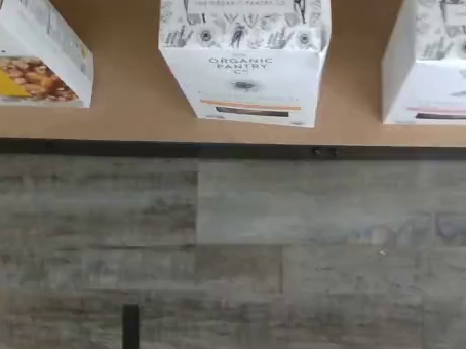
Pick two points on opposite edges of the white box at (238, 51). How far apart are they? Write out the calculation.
Real size: about 12.2 cm
Opposite edges: (160, 51), (326, 51)
Size in pixels = 326 - 160 = 166 px
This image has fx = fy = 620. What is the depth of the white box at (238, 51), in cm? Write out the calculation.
Distance = focal length * real size / size in pixels = 620 * 12.2 / 166 = 45.6 cm
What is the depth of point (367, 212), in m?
0.68
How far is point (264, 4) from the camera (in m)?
0.44
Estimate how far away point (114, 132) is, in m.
0.64
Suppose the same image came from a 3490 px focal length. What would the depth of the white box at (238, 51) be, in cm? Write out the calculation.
Distance = focal length * real size / size in pixels = 3490 * 12.2 / 166 = 256.5 cm
